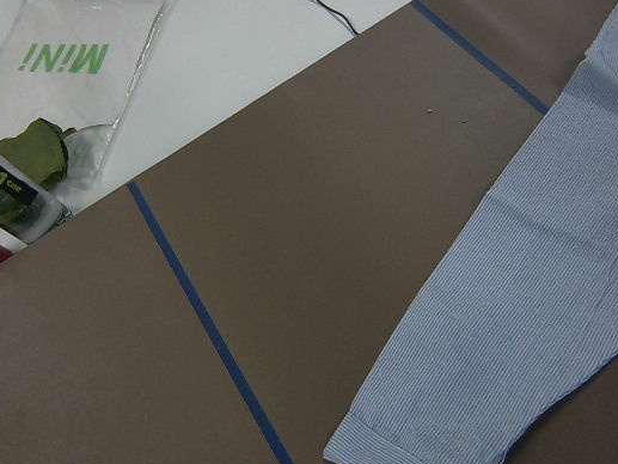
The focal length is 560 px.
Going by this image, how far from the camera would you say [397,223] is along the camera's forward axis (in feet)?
1.78

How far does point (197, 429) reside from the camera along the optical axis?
0.50 meters

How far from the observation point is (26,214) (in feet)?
2.22

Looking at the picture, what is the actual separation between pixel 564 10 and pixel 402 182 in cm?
28.4

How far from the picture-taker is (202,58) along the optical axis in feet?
2.78

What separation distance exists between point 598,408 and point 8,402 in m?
0.53

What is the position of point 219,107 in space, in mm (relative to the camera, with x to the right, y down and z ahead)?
(-127, -178, 797)

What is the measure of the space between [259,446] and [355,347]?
117 millimetres

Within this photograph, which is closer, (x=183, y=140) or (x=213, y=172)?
(x=213, y=172)

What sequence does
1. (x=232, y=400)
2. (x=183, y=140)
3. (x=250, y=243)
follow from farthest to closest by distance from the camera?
1. (x=183, y=140)
2. (x=250, y=243)
3. (x=232, y=400)

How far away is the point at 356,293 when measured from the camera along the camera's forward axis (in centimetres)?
51.9

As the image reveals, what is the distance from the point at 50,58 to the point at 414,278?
28.72 inches

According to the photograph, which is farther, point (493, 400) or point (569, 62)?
point (569, 62)

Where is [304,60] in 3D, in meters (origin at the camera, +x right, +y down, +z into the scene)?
(-0.007, -0.249, 0.804)

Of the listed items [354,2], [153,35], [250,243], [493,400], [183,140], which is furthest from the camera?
[153,35]

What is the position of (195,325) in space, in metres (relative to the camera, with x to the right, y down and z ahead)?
(-0.109, 0.090, 0.541)

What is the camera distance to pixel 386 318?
50.3 centimetres

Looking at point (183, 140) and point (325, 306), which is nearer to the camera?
point (325, 306)

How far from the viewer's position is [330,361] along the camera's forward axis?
19.55 inches

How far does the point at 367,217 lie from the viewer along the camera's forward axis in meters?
0.55

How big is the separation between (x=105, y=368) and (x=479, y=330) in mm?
350

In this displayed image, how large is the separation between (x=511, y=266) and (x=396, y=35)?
314 mm

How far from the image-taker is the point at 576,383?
440 mm
